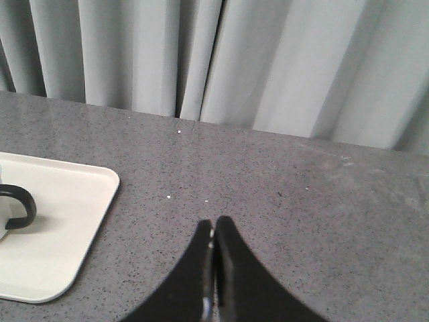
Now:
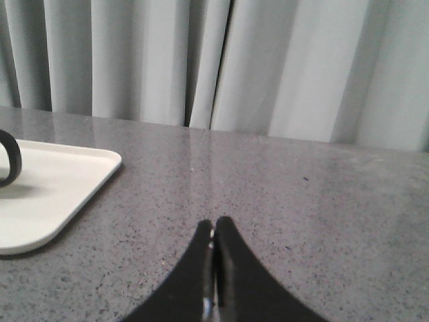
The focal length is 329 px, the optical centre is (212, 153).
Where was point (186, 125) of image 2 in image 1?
[177, 116]
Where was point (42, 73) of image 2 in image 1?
[32, 58]
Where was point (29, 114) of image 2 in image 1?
[25, 104]
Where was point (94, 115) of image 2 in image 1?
[88, 103]
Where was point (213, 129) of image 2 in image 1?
[202, 121]
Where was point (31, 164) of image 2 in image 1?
[37, 185]
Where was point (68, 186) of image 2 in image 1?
[75, 214]
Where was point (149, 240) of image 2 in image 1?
[146, 278]
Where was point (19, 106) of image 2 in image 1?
[13, 91]
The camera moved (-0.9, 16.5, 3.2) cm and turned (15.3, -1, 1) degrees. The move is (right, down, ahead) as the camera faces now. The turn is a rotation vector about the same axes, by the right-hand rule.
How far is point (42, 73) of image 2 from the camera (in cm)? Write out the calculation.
In image 1: (32, 58)
Lens distortion: small
With the camera's turn undone = (32, 58) rotated by (-15.3, 1, -1) degrees = (45, 152)
Parallax in y = 152 - 73 = 79 px
Pixels from centre = 152 - 153 = -1 px
Depth = (focal length * move down - pixels from centre * move ahead) / parallax = (329 * 16.5 - (-1) * 3.2) / 79 = (5428.5 - (-3.2)) / 79 = 5431.7 / 79 = 68.8 cm
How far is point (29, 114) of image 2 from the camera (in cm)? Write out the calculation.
In image 1: (25, 104)
Lens distortion: small
With the camera's turn undone = (25, 104) rotated by (-15.3, 1, -1) degrees = (33, 196)
Parallax in y = 196 - 114 = 82 px
Pixels from centre = 196 - 153 = 43 px
Depth = (focal length * move down - pixels from centre * move ahead) / parallax = (329 * 16.5 - 43 * 3.2) / 82 = (5428.5 - 137.6) / 82 = 5290.9 / 82 = 64.5 cm
